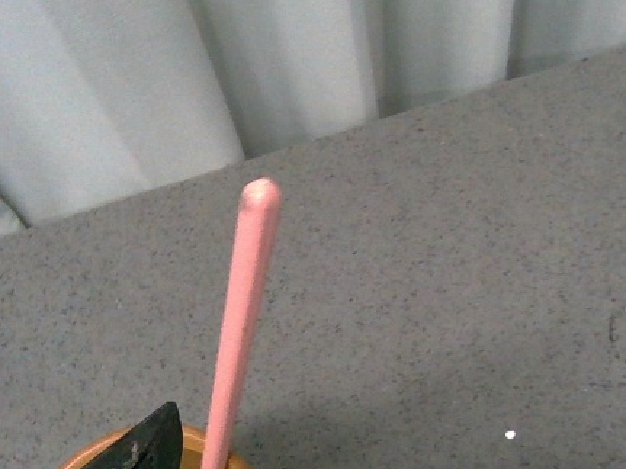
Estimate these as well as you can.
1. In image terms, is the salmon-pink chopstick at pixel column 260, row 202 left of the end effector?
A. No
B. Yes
B
